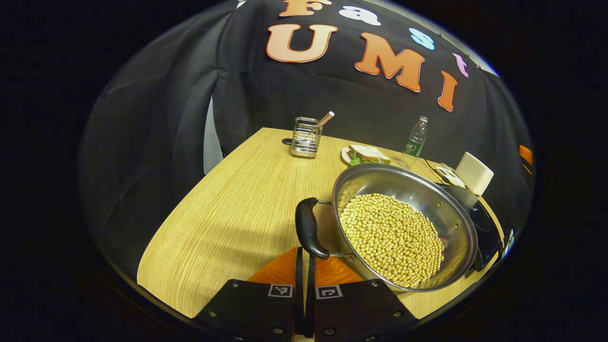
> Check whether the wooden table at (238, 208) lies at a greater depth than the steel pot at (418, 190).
No.
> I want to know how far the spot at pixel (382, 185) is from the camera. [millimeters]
Depth: 284 mm.
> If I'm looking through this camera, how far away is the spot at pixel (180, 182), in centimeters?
50.7 cm or so.
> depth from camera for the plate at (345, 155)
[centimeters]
Estimated at 45.3 cm.
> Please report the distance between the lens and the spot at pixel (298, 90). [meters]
The depth is 0.587 m.
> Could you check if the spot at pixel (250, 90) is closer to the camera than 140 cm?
Yes.
